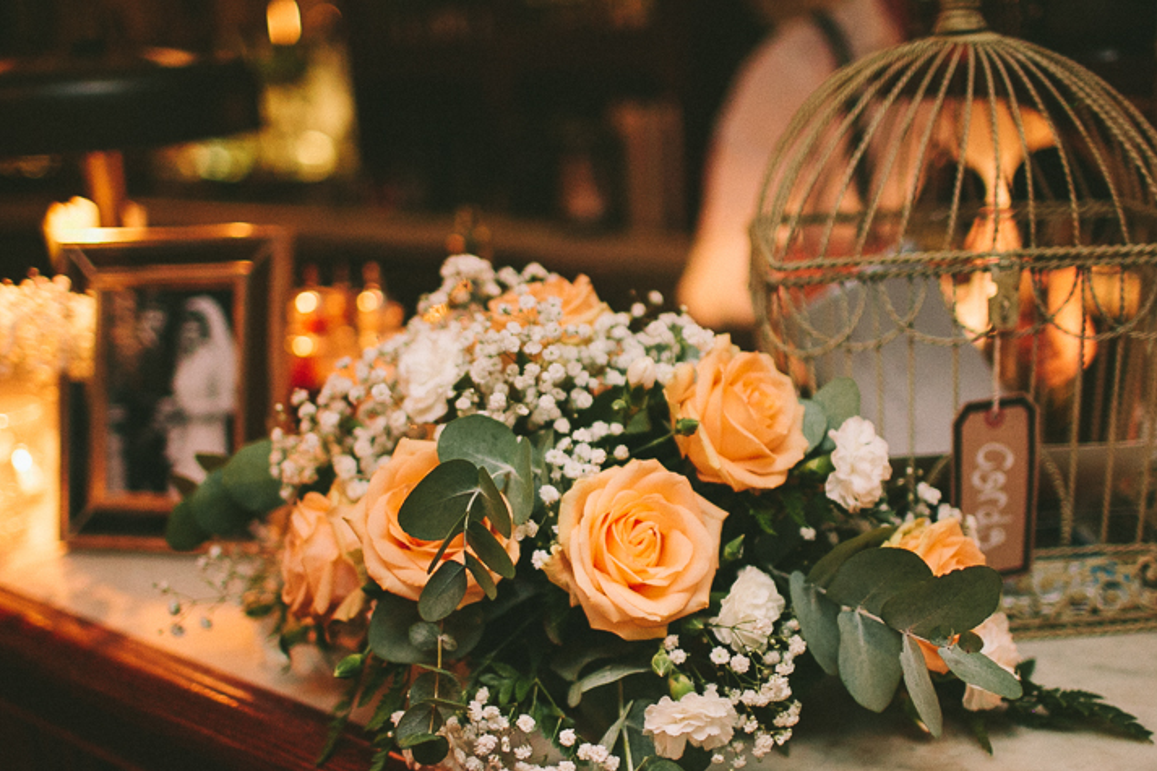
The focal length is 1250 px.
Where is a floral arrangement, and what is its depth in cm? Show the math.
Pixel: (607, 557)
Edges: (210, 476), (1143, 736)
Size in pixels = √((1143 − 210)² + (736 − 476)²) = 969 px
Actual size ≈ 41.0 cm
Distance from the camera = focal length × actual size ÷ size in pixels = 1250 × 41.0 ÷ 969 = 52.9 cm
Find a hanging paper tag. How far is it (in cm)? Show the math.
Pixel: (998, 478)
Edges: (992, 401), (1006, 573)
Size in pixels = √((1006 − 992)² + (573 − 401)²) = 173 px
Actual size ≈ 8.5 cm
Distance from the camera = focal length × actual size ÷ size in pixels = 1250 × 8.5 ÷ 173 = 61.4 cm
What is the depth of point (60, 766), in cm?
66.1
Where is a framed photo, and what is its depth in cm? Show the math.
Pixel: (167, 367)
Edges: (99, 546), (223, 224)
Size in pixels = √((223 − 99)² + (546 − 224)²) = 345 px
Actual size ≈ 21.7 cm
Distance from the camera = focal length × actual size ÷ size in pixels = 1250 × 21.7 ÷ 345 = 78.6 cm
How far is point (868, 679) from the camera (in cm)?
50.6
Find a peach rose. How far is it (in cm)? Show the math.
Pixel: (636, 549)
Edges: (628, 638), (643, 460)
Size in pixels = √((643 − 628)² + (638 − 460)²) = 179 px
Actual size ≈ 7.1 cm
Distance from the camera = focal length × actual size ÷ size in pixels = 1250 × 7.1 ÷ 179 = 49.6 cm
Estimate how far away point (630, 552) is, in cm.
49.0
